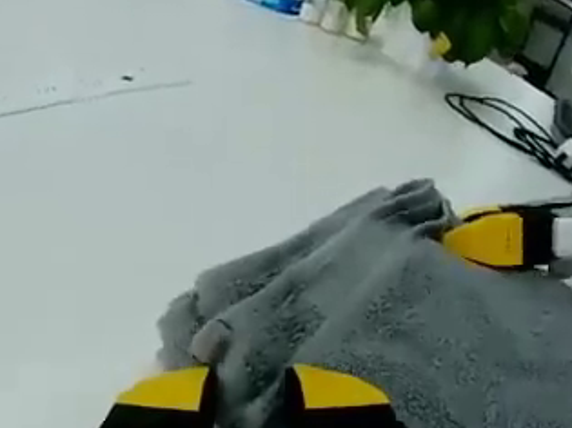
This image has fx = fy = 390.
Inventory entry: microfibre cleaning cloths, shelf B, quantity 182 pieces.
delta depth the spot at (x=19, y=95) vs the grey towel at (x=425, y=334) in millimeters?
approx. 116 mm
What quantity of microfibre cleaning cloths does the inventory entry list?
The entry lists 182 pieces.
Depth-wise, the point at (x=226, y=87) or the point at (x=518, y=301): which comes first?
the point at (x=518, y=301)
How far from the camera would you say the point at (x=231, y=369) is in millimeters?
approx. 109 mm
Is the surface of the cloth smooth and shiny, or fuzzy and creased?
The cloth looks fuzzy and creased, with soft folds running across it.
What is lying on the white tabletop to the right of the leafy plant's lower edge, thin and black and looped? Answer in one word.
Cable
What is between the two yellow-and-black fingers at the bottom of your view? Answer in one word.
Towel
Give the 3D distance separating the grey towel at (x=425, y=334) and the spot at (x=19, y=95). In millimeters, please.
approx. 321 mm
